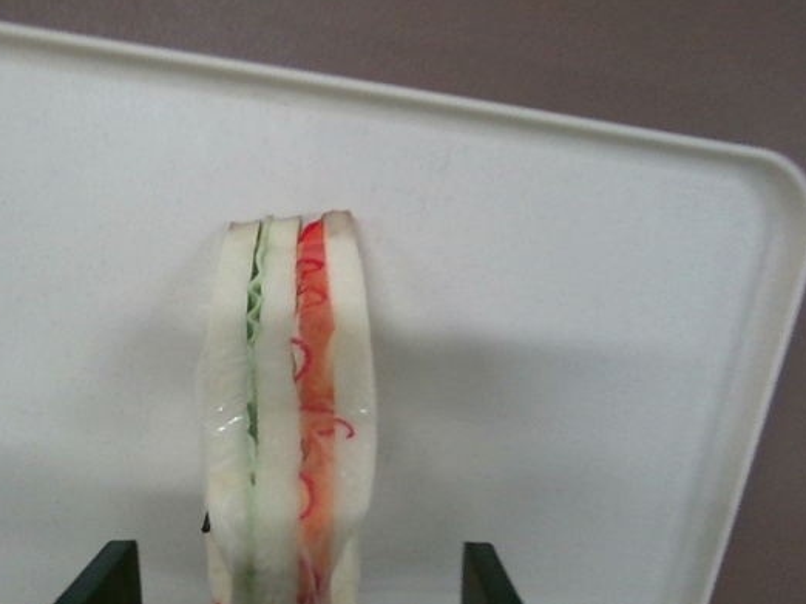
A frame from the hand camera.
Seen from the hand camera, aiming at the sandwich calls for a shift up.
